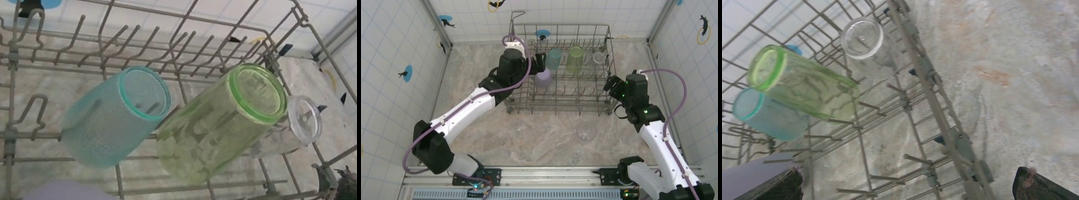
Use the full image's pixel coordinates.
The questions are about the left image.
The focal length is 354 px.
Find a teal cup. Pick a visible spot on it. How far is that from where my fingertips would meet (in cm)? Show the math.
Where the fingertips would meet: pixel (165, 195), depth: about 9.6 cm
Teal cup: pixel (112, 117), depth: about 30.4 cm
Ahead = object depth - fingertip depth = 30.4 - 9.6 = 20.8 cm
Right of the fingertips: about -4.3 cm
Down from the fingertips: about 0.5 cm
Straight-line distance = sqrt(ahead^2 + right^2 + down^2) = sqrt(20.8^2 + (-4.3)^2 + 0.5^2) = 21.2 cm
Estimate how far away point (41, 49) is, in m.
0.469
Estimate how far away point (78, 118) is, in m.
0.333
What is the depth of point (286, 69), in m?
0.692
